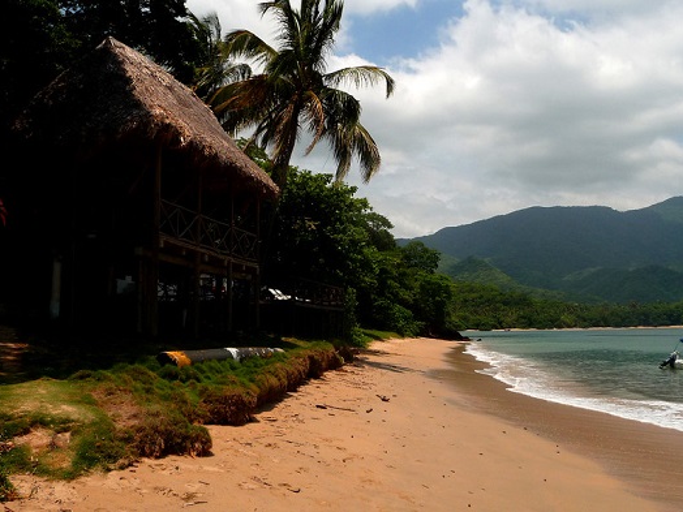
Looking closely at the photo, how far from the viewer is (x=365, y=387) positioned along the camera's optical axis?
12919 mm

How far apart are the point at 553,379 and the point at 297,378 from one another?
11.4 meters

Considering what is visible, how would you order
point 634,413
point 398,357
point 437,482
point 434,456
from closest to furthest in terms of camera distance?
point 437,482, point 434,456, point 634,413, point 398,357

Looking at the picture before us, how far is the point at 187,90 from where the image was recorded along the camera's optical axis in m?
16.1

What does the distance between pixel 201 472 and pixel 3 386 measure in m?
2.32

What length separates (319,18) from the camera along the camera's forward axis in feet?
62.3

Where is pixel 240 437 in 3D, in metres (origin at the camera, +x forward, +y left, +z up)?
(6.93, 1.19, -2.14)

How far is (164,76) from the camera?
14952 millimetres

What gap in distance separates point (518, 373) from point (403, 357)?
4.92 m

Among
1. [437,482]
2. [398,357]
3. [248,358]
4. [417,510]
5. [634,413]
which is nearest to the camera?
[417,510]

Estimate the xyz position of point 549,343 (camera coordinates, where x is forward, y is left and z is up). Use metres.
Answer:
(52.27, -19.03, -7.99)

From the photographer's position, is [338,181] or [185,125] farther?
[338,181]

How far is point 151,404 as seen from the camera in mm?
6224

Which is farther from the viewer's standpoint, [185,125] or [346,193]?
[346,193]

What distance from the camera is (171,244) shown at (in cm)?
1216

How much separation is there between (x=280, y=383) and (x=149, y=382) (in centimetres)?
298

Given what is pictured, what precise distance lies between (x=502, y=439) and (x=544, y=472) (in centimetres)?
165

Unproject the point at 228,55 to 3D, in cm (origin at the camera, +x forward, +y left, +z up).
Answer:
(1995, 381, 682)

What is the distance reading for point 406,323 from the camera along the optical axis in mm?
43748

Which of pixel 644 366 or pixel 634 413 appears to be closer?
pixel 634 413

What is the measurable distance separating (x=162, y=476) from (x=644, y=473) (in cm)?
589

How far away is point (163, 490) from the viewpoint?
4856 millimetres

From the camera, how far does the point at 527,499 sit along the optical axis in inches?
233
